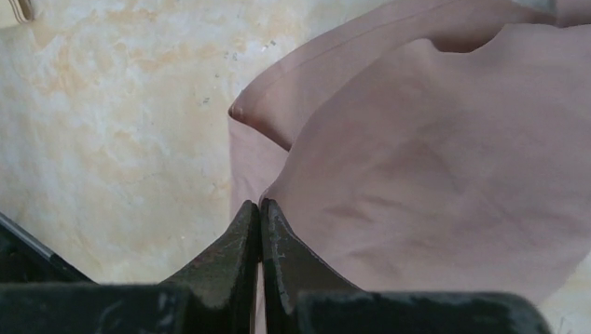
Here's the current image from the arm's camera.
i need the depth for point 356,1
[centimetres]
19.5 centimetres
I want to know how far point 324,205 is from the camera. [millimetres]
228 millimetres
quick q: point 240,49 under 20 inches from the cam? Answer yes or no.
Yes
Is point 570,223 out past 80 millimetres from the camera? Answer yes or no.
Yes
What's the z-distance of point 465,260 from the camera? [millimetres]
202 millimetres
